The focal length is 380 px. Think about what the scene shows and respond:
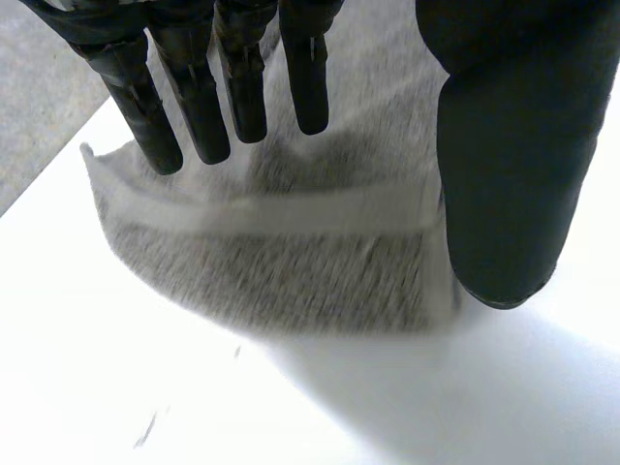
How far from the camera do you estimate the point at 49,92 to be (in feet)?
1.888

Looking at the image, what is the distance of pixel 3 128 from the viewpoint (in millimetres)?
549

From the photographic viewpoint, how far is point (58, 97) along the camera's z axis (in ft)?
1.917

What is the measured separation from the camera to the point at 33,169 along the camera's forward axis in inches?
22.91

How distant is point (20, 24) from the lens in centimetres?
53.6

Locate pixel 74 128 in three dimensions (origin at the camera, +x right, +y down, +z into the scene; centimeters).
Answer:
(-38.0, -17.2, 60.4)

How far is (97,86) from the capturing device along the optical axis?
0.614m

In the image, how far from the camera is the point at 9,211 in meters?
0.542

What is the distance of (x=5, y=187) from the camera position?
22.25 inches

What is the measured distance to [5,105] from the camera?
545 mm

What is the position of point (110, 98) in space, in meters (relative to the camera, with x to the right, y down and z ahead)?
(-0.323, -0.222, 0.610)
